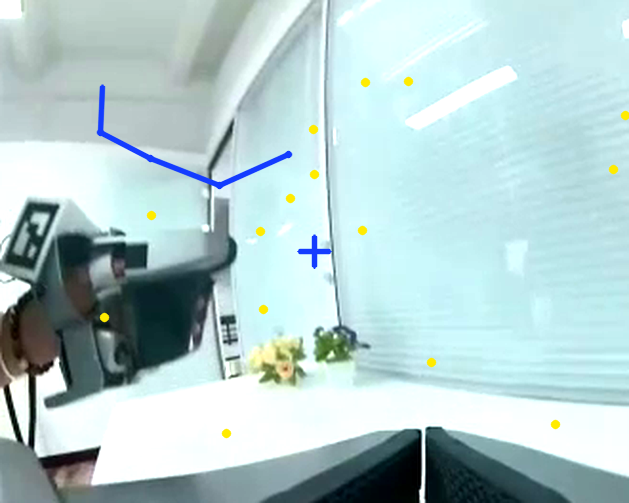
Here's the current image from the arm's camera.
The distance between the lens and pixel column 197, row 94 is 288.7 cm.
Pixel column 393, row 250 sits 66.5 cm from the camera.
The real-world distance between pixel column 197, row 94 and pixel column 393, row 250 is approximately 305.9 cm.
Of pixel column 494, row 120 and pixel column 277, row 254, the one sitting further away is pixel column 277, row 254.
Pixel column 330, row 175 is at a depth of 90.7 cm.
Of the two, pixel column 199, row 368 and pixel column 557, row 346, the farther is pixel column 199, row 368.
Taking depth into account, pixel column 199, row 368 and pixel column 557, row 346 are 266.7 cm apart.
